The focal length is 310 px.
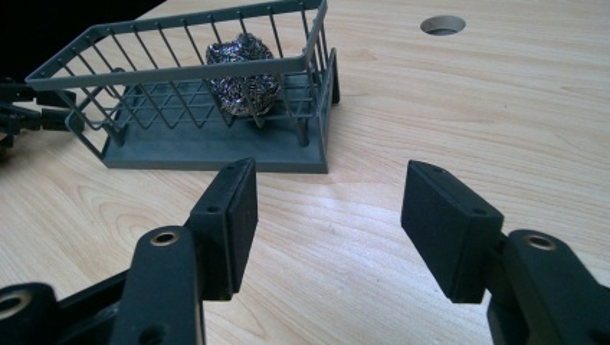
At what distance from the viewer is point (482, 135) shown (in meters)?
0.250

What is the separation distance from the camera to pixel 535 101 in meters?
0.263

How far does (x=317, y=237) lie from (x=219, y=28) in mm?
411

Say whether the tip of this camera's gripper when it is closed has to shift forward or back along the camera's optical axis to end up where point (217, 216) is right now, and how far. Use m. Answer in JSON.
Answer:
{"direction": "back", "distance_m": 0.041}

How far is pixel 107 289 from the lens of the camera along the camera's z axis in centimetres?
6.6

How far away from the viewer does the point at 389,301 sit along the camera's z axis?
0.184 meters

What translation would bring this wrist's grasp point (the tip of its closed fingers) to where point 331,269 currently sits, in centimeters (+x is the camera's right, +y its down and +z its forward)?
(0.9, 5.7, 9.1)

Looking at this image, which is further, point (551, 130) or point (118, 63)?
point (118, 63)

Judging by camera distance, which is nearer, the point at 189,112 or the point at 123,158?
the point at 189,112

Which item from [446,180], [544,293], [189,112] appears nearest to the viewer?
[544,293]

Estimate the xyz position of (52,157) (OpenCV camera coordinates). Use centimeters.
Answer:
(-28.5, -1.7, 35.1)

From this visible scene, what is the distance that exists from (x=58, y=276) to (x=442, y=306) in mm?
280

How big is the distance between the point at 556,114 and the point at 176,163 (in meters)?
0.325

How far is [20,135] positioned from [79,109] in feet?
0.627

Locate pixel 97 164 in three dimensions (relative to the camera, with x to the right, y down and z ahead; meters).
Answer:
(-0.217, -0.008, 0.326)

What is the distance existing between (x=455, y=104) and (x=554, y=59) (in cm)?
11.1

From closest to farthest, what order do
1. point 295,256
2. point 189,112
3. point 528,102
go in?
point 295,256 < point 189,112 < point 528,102

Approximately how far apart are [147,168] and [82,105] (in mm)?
80

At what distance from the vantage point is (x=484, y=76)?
0.295 metres

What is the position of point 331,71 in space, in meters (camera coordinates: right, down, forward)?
(0.023, -0.086, 0.265)

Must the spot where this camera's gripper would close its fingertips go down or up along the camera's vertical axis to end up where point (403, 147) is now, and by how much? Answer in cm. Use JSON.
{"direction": "up", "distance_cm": 2.7}

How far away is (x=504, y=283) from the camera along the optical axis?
6.8 centimetres

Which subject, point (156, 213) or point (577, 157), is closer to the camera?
point (577, 157)

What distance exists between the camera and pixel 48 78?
237mm

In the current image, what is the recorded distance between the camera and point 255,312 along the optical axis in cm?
19.5

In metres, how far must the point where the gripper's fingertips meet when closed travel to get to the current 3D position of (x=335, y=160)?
0.153

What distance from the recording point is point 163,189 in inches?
11.09
